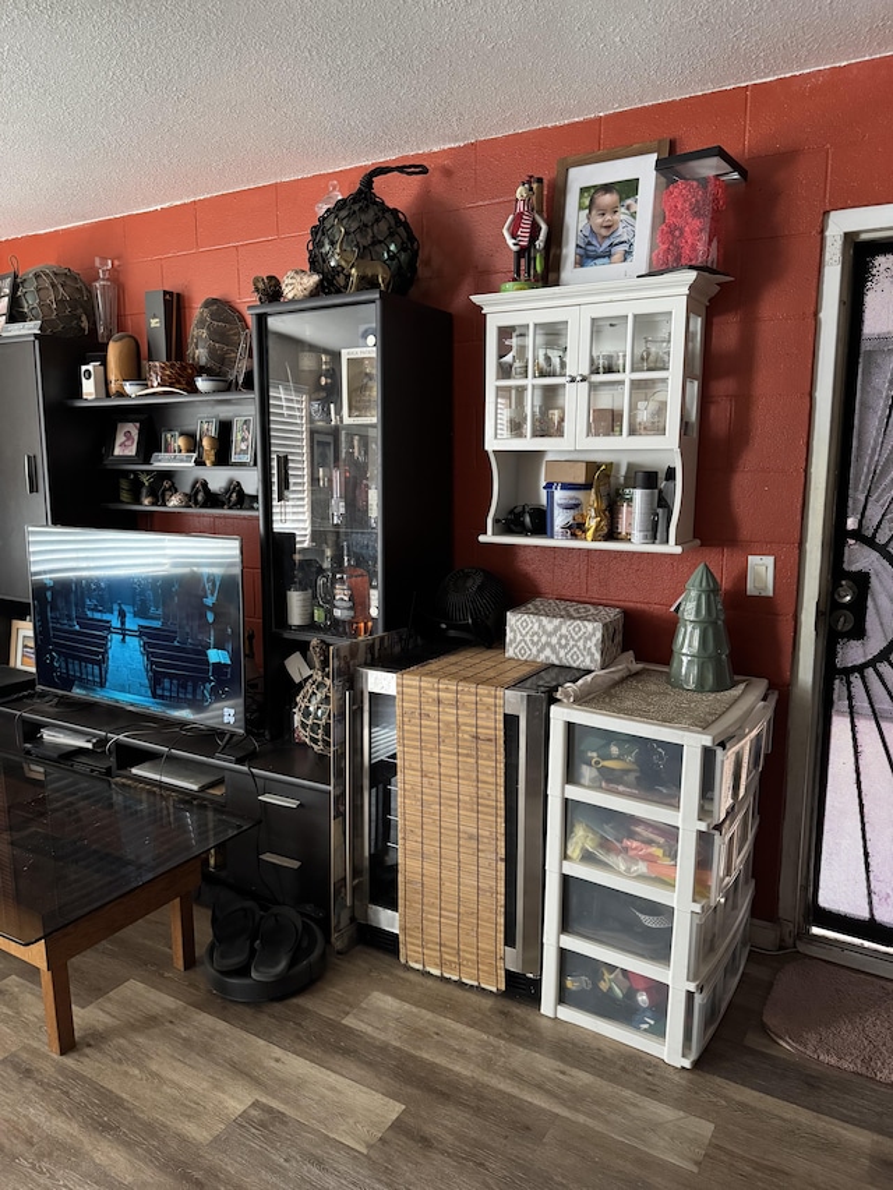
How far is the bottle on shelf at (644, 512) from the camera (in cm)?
228.3
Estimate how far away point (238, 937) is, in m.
2.34
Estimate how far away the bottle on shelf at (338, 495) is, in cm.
262.9
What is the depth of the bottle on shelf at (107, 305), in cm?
343.9
